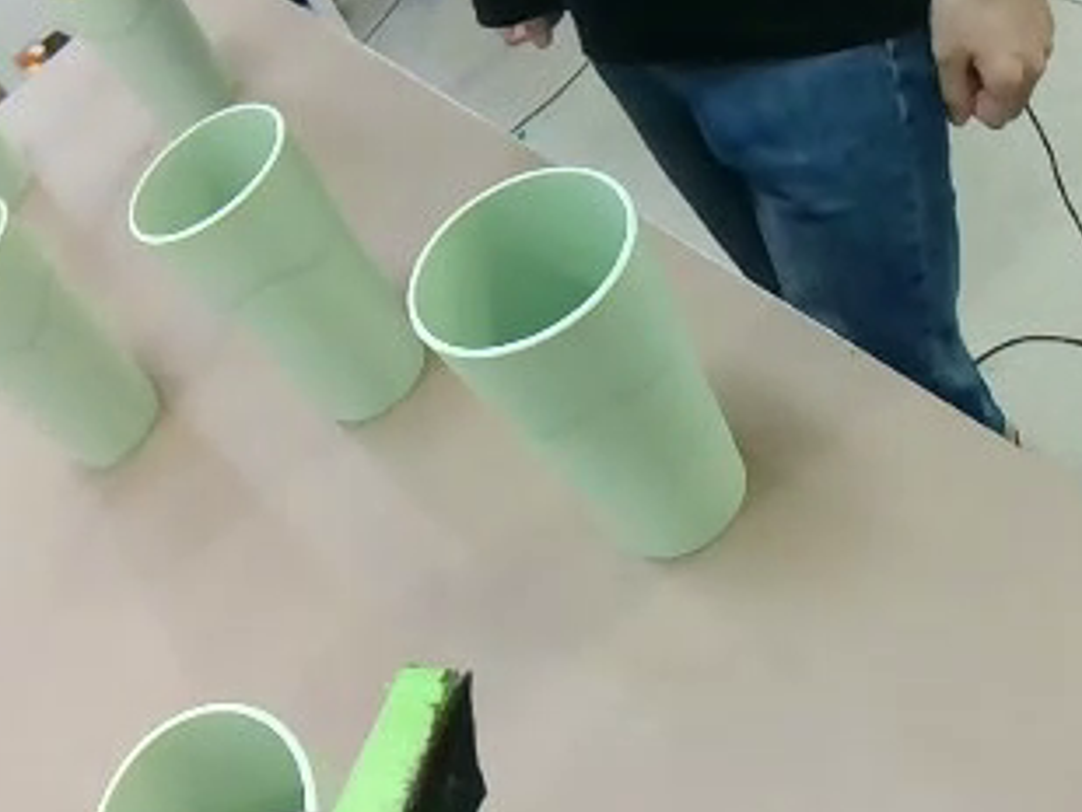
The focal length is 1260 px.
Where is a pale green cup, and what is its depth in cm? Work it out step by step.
Position in the image: (523, 271)
Opposite edges: (527, 431), (668, 295)
Size in the image = sqrt((668 - 527)**2 + (431 - 295)**2) = 196 px
Real size ~ 7.1 cm
Distance from the camera = focal length * real size / size in the image = 1260 * 7.1 / 196 = 45.6 cm
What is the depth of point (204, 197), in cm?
59.9
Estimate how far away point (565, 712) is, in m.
0.51
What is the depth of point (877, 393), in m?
0.56
